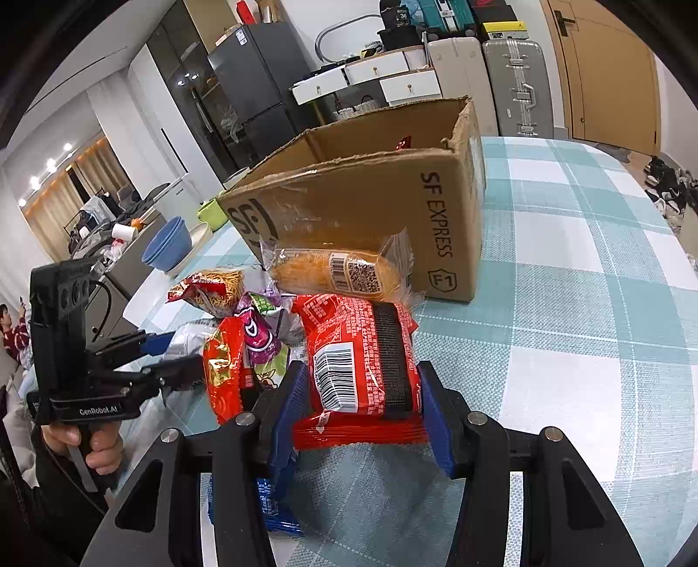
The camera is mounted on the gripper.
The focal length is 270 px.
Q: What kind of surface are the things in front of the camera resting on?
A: They are on a table covered with a blue-green and white checked cloth.
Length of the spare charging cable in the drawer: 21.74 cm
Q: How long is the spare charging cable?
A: 21.74 cm
Q: Give me the range from the camera to the point at (183, 134).
A: Roughly 76.1 inches
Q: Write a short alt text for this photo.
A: Two hand-held grippers work among packaged snacks beside an open cardboard box on a table.
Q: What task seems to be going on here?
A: Picking up packaged snacks
